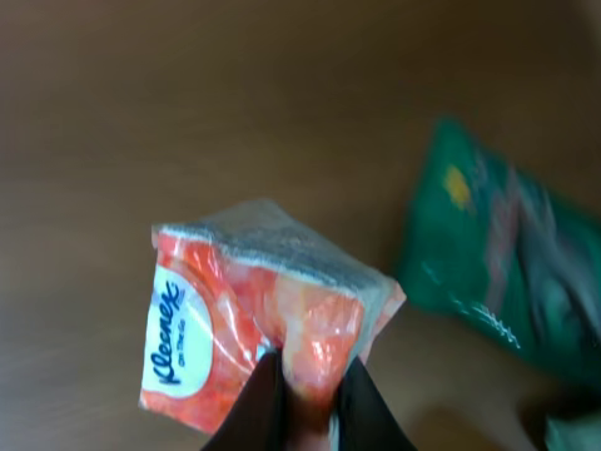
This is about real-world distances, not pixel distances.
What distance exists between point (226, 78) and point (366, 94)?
0.11 meters

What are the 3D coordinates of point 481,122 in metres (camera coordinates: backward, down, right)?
(-0.356, -0.092, 0.162)

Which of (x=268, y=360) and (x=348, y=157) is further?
(x=348, y=157)

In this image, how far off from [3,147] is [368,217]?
0.24 m

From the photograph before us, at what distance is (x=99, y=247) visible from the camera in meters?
0.25

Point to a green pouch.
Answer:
[518, 288]

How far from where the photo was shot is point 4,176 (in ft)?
0.82

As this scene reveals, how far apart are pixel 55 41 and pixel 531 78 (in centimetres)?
40.8

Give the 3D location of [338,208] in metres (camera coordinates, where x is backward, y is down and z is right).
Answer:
(-0.299, -0.012, 0.028)

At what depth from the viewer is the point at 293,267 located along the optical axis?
0.09 m

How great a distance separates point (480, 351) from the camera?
29.3 centimetres

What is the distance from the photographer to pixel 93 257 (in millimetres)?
250

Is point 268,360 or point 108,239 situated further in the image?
point 108,239

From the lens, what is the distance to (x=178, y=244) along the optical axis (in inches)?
4.07

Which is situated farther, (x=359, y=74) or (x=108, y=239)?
(x=359, y=74)

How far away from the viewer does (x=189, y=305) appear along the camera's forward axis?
10.0cm

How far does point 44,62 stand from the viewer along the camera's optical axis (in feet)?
0.91

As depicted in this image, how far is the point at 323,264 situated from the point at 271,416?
33 mm

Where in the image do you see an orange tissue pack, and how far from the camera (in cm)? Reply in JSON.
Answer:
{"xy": [244, 327], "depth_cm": 9.3}
